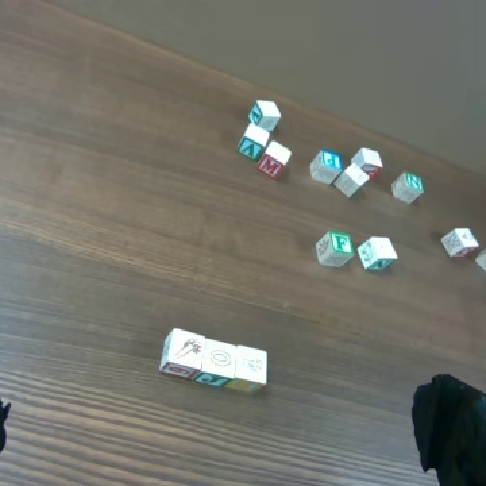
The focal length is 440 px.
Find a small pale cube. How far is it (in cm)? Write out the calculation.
Pixel: (182, 343)
Opposite edges: (178, 377), (187, 332)
Apparent size = √((187 - 178)² + (377 - 332)²) = 46 px
True size ≈ 3.9 cm
Depth = focal length × true size / apparent size = 440 × 3.9 / 46 = 37.3 cm
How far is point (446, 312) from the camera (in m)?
0.551
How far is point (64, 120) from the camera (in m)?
0.494
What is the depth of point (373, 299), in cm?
51.9
